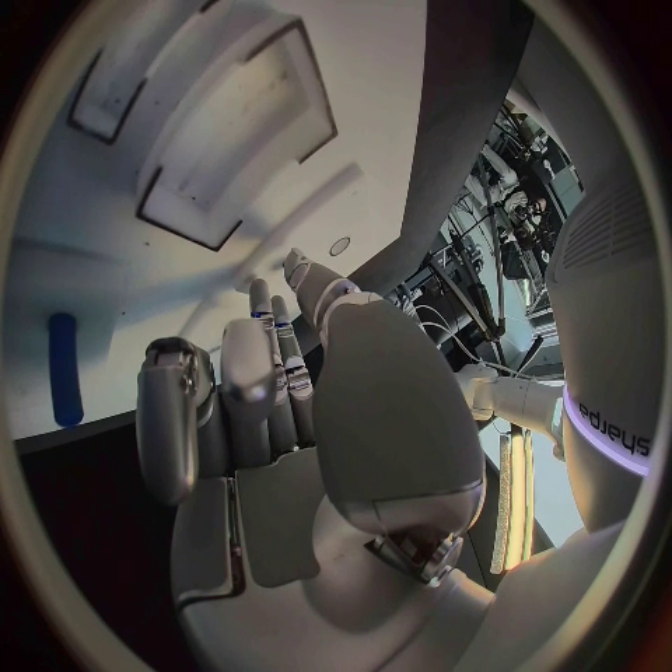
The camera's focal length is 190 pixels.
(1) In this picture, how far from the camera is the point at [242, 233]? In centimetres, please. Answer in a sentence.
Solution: The camera is 9.9 centimeters from the point at [242, 233].
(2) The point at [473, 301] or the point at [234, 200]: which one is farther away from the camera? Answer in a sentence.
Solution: That would be the point at [473, 301].
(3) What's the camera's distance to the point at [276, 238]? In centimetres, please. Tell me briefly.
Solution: About 11.7 centimeters.
